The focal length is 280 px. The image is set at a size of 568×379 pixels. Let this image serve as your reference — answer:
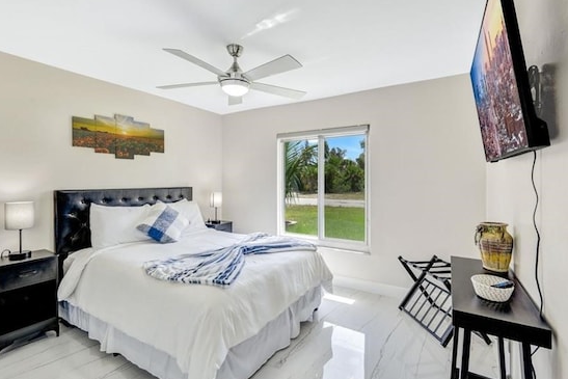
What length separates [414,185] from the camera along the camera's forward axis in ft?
10.6

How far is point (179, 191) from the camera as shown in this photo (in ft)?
13.3

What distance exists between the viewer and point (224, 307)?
174cm

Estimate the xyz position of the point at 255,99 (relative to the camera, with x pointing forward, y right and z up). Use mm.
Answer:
(3898, -380, 1247)

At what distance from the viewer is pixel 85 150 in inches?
122

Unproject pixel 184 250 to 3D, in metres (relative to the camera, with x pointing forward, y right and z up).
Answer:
(2.74, -0.95, -0.58)

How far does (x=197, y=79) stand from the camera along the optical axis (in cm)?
318

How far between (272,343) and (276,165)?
2592mm

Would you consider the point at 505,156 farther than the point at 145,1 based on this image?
No

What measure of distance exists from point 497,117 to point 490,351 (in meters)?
2.05

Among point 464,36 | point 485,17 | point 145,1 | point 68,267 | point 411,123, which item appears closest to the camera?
point 485,17

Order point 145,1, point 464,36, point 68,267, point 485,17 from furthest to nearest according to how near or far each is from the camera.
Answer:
point 68,267 → point 464,36 → point 145,1 → point 485,17

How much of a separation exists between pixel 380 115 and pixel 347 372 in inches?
106

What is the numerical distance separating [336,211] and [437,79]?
199cm

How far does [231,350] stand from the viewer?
187cm

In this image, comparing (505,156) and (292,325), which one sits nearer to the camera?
(505,156)

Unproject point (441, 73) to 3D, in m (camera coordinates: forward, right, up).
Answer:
(2.93, 1.66, 1.22)

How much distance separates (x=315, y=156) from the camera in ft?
13.4

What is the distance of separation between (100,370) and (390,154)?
3392 millimetres

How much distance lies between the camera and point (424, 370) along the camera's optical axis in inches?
82.3

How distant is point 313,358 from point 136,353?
1300mm

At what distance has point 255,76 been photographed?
2.21 m

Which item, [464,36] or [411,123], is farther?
[411,123]
